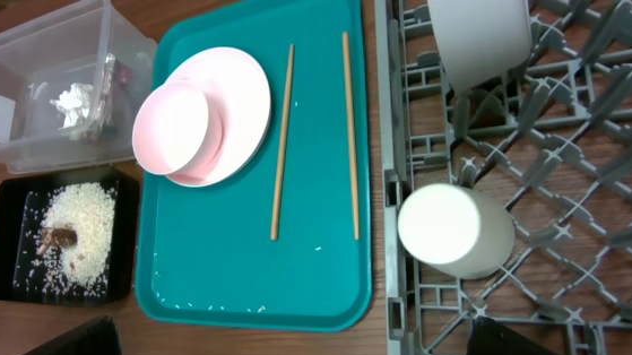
I need the distance from the fingertips to the pale pink plate near (221,69). Tell me briefly. Close to 17 inches.
What's the left-right and up-down distance between where the gripper is pointing and the white cup near (482,27)? Tell me briefly. 4 inches right and 3 inches up in the gripper frame.
Is the separation between the dish rack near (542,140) and the tool tip below 7.6 inches? no
How far ahead along the tool axis is the white cup near (482,27) from the TCP? Tell me briefly. 6 inches more.
